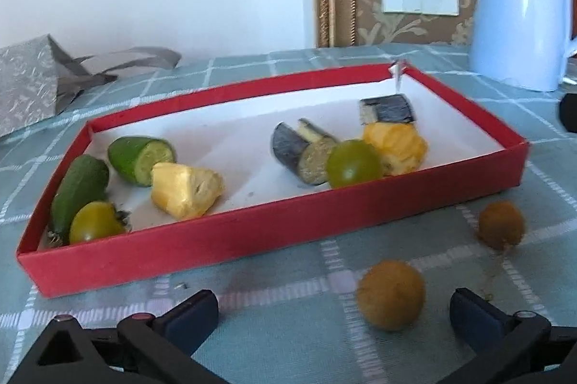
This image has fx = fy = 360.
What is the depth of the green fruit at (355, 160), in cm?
20.9
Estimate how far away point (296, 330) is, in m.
0.149
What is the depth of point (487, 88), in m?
0.418
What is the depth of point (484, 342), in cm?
11.0
